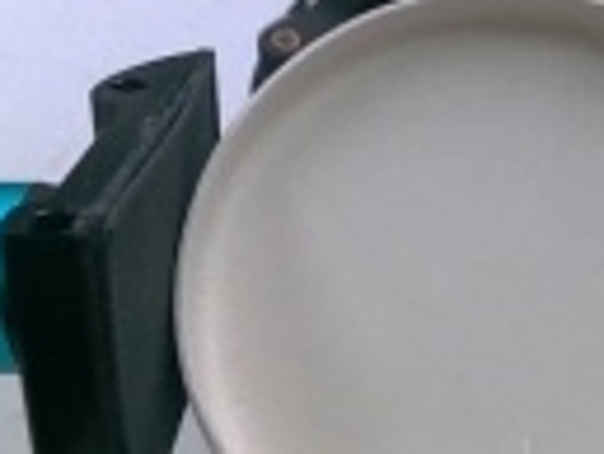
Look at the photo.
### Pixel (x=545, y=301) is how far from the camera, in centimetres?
9.0 cm

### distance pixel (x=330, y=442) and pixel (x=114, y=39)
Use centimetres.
38.1 cm

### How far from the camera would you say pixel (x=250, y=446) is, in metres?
0.089 m

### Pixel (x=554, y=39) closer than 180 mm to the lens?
yep

